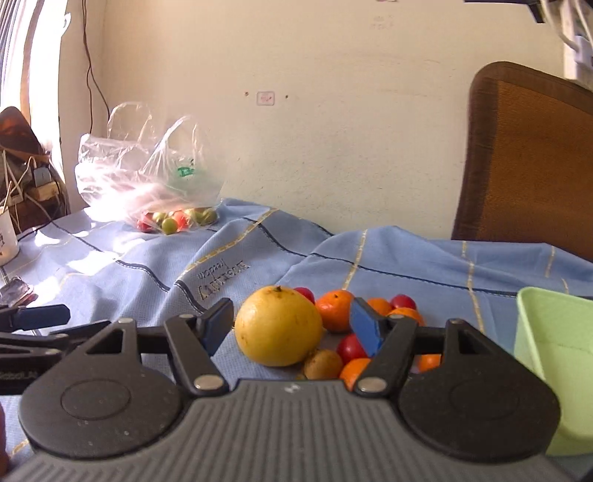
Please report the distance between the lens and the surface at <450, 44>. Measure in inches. 10.2 in
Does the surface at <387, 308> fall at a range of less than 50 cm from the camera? yes
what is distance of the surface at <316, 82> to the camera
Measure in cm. 36.7 cm
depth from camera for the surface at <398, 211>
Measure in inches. 15.4 in
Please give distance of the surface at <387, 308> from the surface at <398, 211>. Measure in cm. 21.5 cm
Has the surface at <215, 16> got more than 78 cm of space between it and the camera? no
